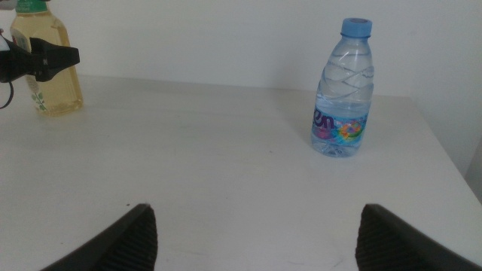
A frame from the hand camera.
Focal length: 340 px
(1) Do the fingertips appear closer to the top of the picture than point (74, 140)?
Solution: no
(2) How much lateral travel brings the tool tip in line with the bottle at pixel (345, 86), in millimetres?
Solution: right by 110
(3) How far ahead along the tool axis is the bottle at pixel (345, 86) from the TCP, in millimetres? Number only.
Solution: 281
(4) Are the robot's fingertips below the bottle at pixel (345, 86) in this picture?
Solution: yes
